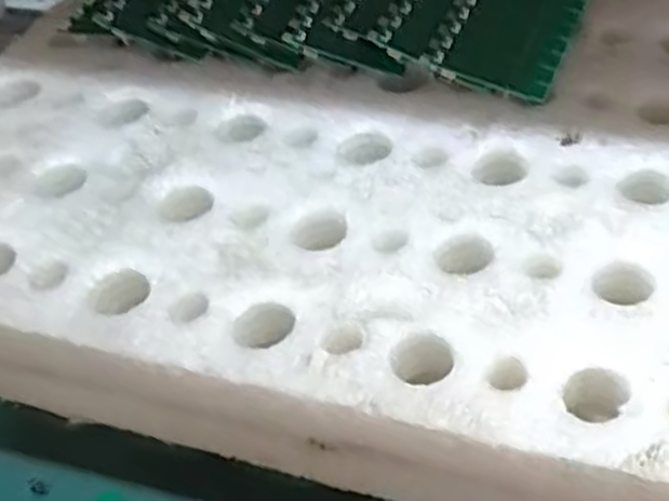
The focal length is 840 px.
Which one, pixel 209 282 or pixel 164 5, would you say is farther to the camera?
pixel 164 5

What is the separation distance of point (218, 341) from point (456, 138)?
16.2 centimetres

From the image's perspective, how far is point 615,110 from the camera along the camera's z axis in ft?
1.402

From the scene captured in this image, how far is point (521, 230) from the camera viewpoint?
377 mm

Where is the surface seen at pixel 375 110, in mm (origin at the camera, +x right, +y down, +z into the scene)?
(24, -73, 462)

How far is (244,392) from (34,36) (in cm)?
32.6

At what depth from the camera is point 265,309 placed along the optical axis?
369 millimetres

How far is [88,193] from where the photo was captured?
443 millimetres

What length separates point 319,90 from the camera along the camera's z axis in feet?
1.568

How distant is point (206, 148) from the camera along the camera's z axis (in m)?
0.458

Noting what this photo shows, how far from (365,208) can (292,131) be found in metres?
0.077

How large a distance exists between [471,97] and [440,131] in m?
0.029

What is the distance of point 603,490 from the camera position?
293 mm

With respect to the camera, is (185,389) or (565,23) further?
(565,23)

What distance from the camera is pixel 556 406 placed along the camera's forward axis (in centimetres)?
30.9

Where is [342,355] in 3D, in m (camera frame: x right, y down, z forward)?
(0.004, 0.043, 0.342)

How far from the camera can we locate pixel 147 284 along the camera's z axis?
1.276 ft

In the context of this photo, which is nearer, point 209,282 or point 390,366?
point 390,366

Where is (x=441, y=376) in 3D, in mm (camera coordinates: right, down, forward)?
(43, 50, 328)

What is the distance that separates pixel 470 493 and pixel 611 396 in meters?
0.073

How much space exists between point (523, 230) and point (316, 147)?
122 mm

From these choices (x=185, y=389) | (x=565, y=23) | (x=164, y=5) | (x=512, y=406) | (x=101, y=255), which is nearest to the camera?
(x=512, y=406)

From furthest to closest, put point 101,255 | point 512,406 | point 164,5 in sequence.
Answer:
point 164,5 > point 101,255 > point 512,406
